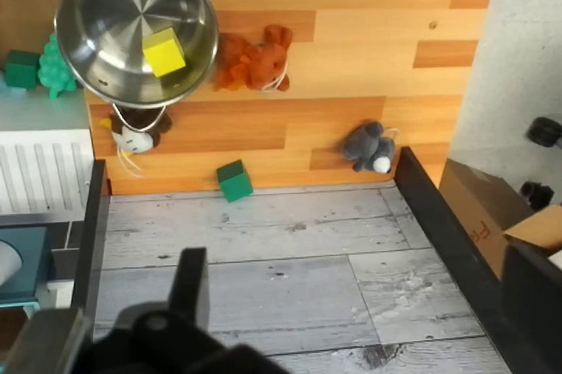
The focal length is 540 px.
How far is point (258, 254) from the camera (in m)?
0.552
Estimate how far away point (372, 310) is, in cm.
49.6
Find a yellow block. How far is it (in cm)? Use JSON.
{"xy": [164, 52], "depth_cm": 49.3}
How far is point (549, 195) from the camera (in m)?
1.450
